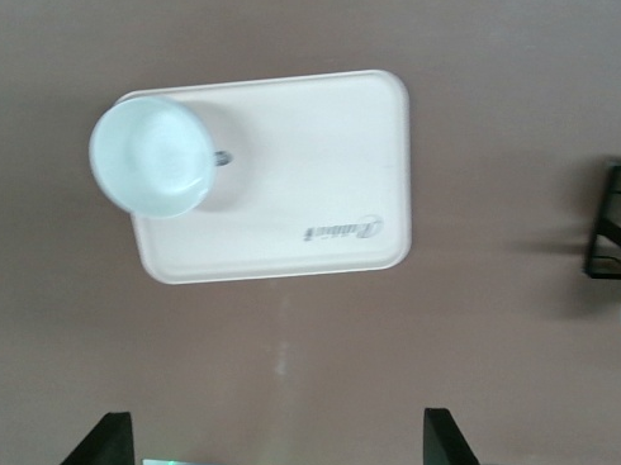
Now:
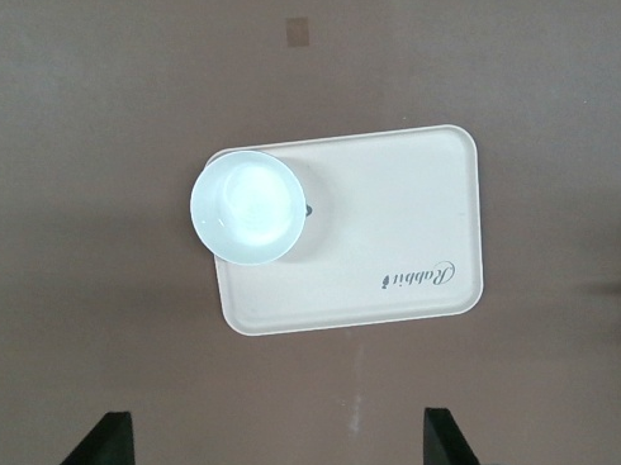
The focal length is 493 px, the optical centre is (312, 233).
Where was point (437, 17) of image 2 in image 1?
out of view
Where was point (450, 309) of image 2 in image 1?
[376, 263]
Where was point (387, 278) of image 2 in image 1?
[310, 230]
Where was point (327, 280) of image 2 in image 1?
[249, 231]
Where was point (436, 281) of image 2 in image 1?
[362, 235]
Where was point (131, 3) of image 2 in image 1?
out of view
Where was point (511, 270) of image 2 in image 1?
[440, 226]
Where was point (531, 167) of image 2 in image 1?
[466, 118]
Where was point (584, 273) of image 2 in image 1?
[516, 230]
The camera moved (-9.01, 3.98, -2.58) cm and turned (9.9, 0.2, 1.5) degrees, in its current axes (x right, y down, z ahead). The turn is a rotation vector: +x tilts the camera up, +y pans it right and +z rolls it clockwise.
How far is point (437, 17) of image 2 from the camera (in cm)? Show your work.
Match in image 1: out of view, so can't triangulate
Depth by eye ≈ 52.2 cm
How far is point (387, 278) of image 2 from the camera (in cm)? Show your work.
Match in image 1: (310, 230)
Lens distortion: small
With the camera's turn undone = (310, 230) rotated by (-9.9, -0.2, -1.5) degrees = (309, 316)
Shift in x = 309 − 387 = -78 px
Pixels from centre = 309 − 312 = -3 px
Depth = (focal length × move right − pixels from centre × move ahead) ÷ shift = (493 × (-9.01) − (-3) × (-2.58)) ÷ (-78) = (-4441.93 − 7.74) ÷ (-78) = -4449.67 ÷ (-78) = 57.0 cm
